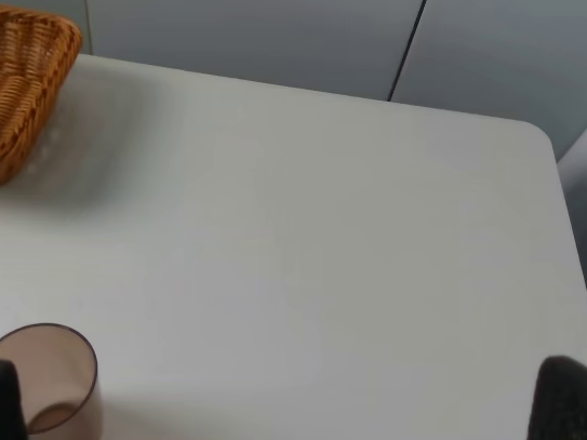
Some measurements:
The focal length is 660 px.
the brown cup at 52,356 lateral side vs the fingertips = left
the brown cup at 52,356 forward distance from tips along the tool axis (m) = 0.262
